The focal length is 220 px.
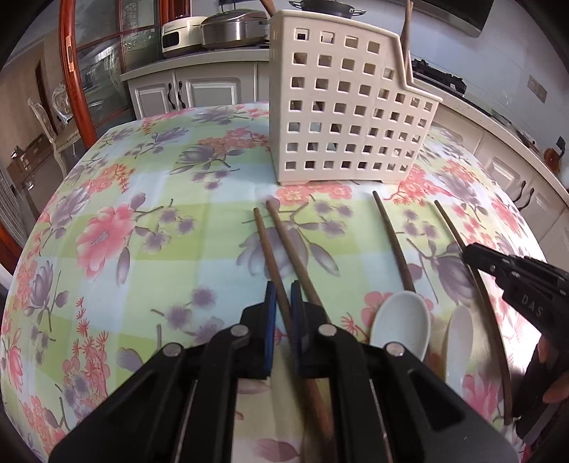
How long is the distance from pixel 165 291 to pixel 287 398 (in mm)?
101

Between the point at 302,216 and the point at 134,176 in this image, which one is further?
the point at 134,176

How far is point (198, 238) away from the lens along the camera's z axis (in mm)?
157

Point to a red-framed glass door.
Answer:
[78, 71]

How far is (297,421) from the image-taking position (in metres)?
0.085

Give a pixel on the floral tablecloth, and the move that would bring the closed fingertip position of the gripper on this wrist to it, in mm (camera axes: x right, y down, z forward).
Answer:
(142, 231), offset (-119, -37, 27)

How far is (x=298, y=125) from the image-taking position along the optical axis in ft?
0.497

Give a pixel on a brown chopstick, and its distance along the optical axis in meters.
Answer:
(265, 242), 0.155 meters

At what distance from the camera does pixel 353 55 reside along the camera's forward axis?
106 millimetres

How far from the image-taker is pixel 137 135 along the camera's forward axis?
0.921 ft

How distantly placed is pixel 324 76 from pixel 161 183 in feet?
0.593

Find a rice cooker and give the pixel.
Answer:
(230,30)

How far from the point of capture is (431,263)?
0.152 m

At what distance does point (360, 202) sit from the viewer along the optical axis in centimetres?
19.0

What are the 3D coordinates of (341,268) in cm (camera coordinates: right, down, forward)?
(4.0, 2.3, 14.7)

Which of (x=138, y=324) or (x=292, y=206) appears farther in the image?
(x=292, y=206)

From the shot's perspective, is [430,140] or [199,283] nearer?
[199,283]

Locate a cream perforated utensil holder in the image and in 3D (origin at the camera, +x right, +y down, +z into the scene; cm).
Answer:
[349, 114], at (5.0, -9.2, 14.5)

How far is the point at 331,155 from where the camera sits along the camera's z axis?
0.175 meters

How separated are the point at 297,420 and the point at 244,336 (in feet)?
0.218

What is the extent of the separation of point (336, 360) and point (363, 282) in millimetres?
87

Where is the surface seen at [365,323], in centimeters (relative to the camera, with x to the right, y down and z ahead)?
(5.1, 5.6, 12.2)
